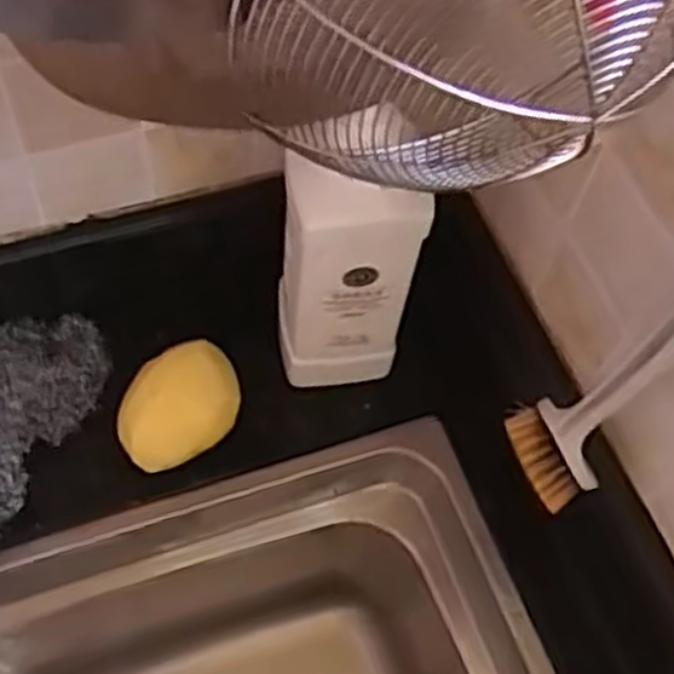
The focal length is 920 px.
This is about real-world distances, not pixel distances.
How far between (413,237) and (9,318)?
0.992 feet

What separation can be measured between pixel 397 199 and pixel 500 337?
213mm

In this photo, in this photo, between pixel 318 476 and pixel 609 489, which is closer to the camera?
pixel 609 489

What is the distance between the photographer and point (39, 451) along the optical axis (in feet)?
2.06

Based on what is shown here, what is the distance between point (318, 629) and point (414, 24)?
0.62 meters

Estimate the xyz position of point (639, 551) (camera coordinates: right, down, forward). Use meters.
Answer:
(0.193, 0.137, 0.601)

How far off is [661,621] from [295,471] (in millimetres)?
255

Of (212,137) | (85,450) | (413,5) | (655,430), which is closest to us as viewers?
(413,5)

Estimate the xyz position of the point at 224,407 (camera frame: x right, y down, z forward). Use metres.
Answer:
(-0.077, 0.048, 0.628)

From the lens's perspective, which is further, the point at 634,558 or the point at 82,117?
the point at 634,558

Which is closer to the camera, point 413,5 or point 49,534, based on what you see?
point 413,5

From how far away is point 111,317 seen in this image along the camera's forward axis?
26.71 inches

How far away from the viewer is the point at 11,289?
2.084 feet

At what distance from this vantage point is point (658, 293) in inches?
19.12

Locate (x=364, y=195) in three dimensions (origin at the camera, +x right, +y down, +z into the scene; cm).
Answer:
(1.5, -7.7, 50.1)

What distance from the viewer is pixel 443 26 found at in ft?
0.98

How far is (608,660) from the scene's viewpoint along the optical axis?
606 mm

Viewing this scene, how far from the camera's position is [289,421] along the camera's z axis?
0.67 metres

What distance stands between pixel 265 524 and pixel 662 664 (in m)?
0.28

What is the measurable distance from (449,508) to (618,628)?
135mm

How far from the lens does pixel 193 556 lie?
660mm

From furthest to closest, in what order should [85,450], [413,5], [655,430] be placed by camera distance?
[85,450], [655,430], [413,5]

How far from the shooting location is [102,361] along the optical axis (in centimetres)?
66.0
